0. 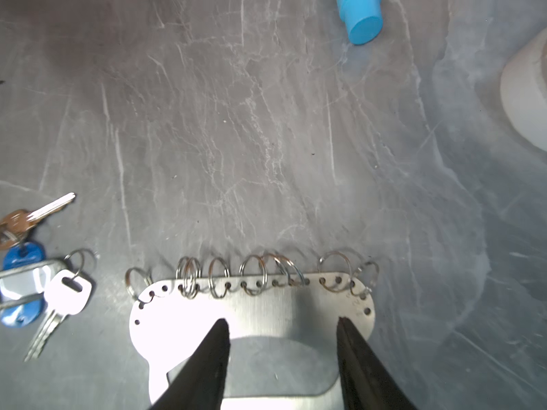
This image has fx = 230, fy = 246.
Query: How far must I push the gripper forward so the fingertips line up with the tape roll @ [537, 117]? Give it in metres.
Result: 0.100
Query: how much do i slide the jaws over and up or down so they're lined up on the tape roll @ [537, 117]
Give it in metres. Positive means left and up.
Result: (-0.177, 0.063)
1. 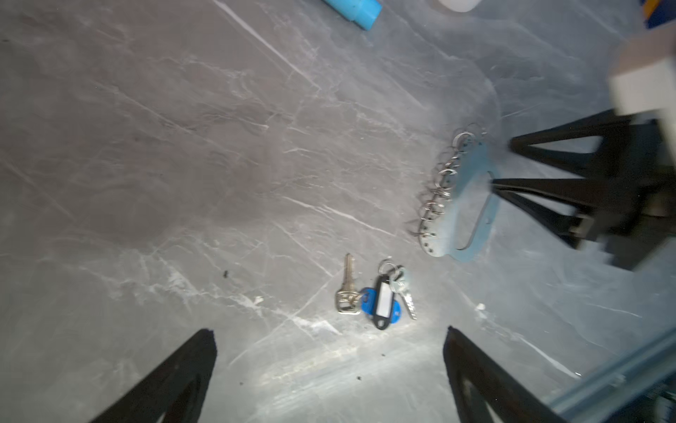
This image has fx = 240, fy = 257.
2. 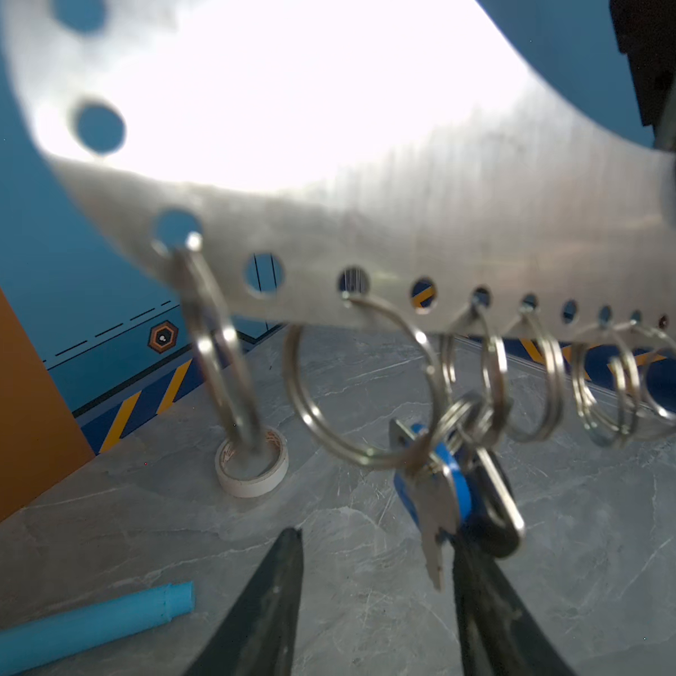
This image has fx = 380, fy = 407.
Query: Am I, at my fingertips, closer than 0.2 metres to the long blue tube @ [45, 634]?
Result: No.
